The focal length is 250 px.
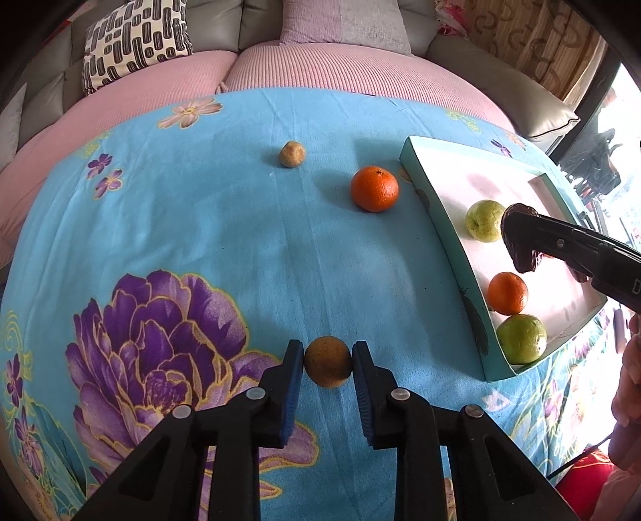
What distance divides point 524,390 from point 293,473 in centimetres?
18.8

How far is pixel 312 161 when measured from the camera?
0.683 feet

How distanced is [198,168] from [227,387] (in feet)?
0.62

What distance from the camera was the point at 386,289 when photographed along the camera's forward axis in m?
0.16

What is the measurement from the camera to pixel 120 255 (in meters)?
0.14

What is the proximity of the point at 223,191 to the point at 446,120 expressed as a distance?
35.1 cm

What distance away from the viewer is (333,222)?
0.18 metres

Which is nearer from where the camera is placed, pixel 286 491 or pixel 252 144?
pixel 286 491

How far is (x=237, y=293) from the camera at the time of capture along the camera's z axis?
5.80 inches

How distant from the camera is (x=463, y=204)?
0.691 feet

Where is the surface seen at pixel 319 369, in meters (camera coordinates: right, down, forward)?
(-0.003, 0.041, 0.112)

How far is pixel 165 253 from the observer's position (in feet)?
0.50

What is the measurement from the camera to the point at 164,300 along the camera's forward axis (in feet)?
0.45

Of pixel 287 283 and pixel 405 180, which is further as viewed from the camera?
pixel 405 180

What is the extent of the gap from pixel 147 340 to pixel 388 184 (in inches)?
7.98

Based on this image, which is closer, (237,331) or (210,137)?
(237,331)

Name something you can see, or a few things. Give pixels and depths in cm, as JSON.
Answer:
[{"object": "blue floral cloth", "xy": [224, 225], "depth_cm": 16.8}, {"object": "teal-rimmed tray", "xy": [425, 188], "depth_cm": 18.9}, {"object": "glossy orange tangerine", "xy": [375, 188], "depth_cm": 17.1}]

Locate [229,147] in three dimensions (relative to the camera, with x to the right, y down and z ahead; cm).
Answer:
(-9.5, -13.4, 20.4)
